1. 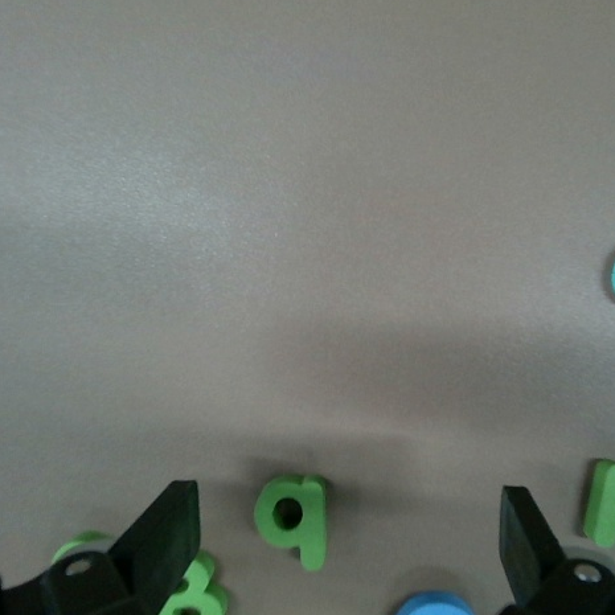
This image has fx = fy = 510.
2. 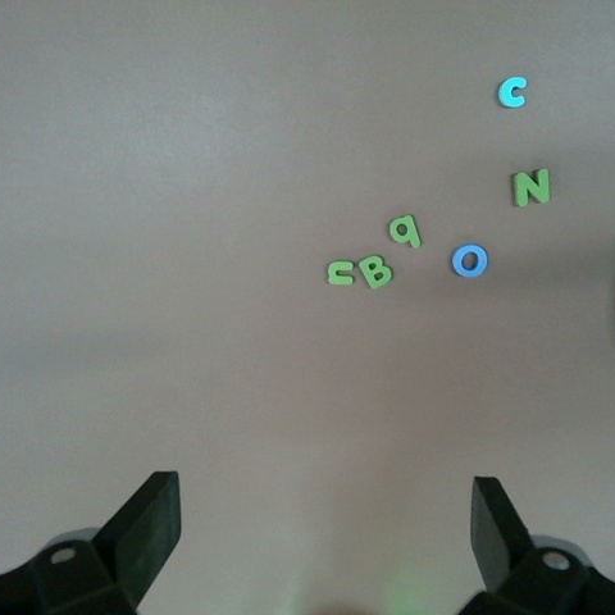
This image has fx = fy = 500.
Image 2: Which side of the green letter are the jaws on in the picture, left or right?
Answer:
left
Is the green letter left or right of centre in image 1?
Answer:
right
